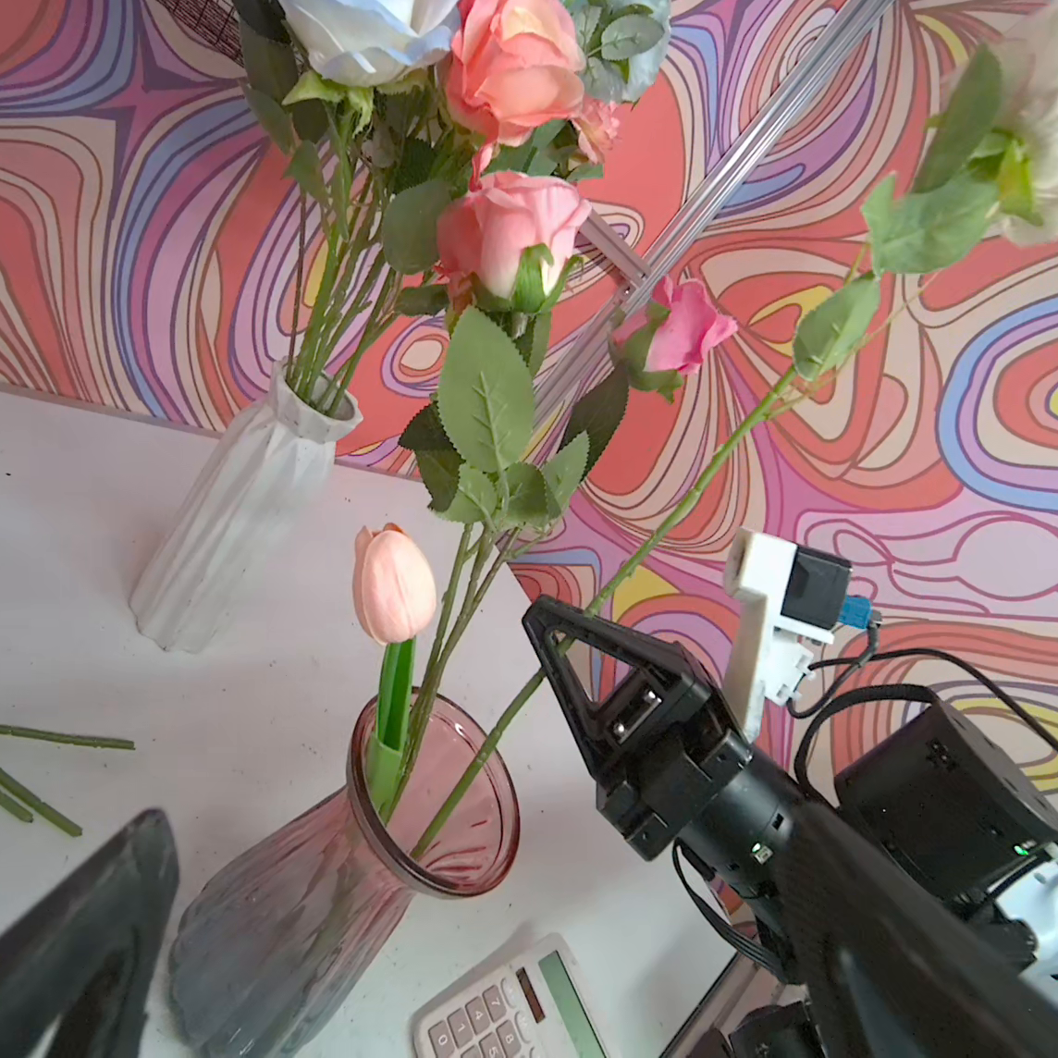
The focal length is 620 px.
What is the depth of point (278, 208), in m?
0.653
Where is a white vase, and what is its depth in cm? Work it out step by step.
Pixel: (239, 515)
Opposite edges: (193, 481), (282, 539)
Size in the image = √((282 − 193)² + (539 − 481)²) = 106 px
Physical size ≈ 7.6 cm
Depth = focal length × physical size / size in the image = 620 × 7.6 / 106 = 44.5 cm
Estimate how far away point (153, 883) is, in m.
0.091
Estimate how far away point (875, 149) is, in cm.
79.9
